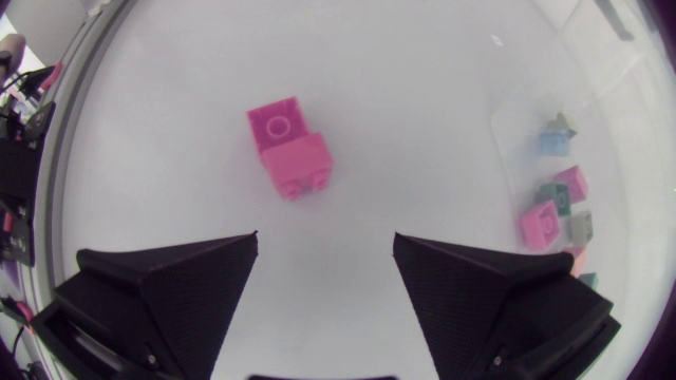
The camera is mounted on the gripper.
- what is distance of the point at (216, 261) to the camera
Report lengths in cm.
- 6.9 centimetres
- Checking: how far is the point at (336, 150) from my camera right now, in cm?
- 15.2 centimetres
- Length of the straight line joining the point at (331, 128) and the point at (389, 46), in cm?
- 10.1 centimetres
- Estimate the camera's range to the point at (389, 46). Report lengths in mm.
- 184 millimetres
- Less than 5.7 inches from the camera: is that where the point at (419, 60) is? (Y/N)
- N
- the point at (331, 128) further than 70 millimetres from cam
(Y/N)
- Y
